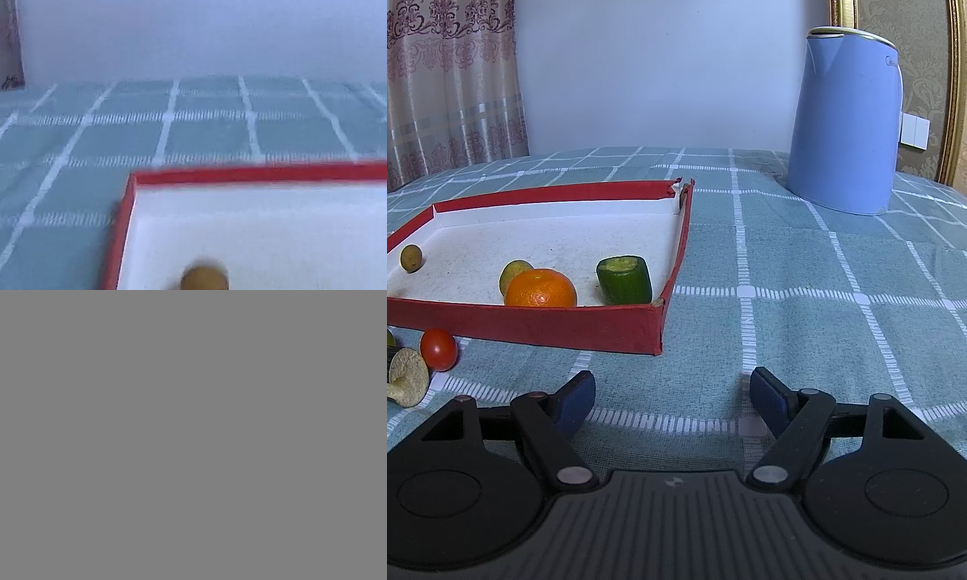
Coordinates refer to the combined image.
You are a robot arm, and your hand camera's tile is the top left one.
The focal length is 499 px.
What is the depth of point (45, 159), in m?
0.428
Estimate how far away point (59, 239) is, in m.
0.316
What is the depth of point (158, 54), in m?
1.159
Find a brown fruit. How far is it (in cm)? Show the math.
Position in the image: (205, 287)
Edges: (178, 288), (229, 288)
Size in the image = 229 − 178 = 51 px
Actual size ≈ 2.7 cm
Distance = focal length × actual size / size in the image = 499 × 2.7 / 51 = 26.4 cm
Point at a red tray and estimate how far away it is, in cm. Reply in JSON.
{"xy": [118, 261], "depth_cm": 25.6}
